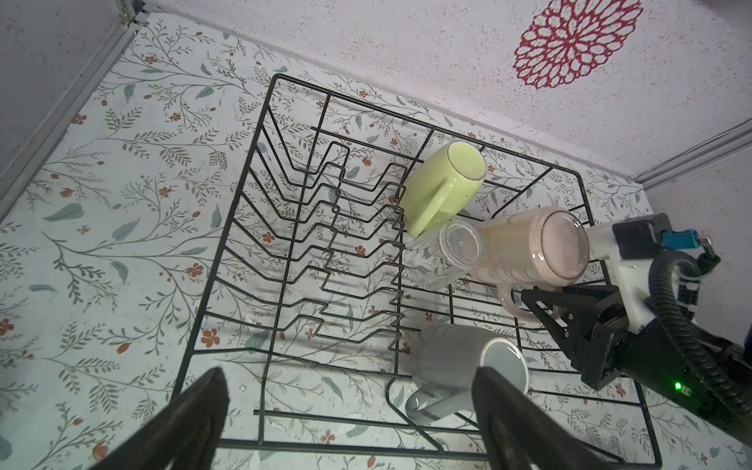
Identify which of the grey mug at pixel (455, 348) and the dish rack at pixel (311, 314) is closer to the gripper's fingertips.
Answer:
the grey mug
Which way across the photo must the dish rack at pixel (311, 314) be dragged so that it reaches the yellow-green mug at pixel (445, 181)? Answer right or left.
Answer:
right
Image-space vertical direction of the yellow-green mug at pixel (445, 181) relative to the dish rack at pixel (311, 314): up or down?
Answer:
up
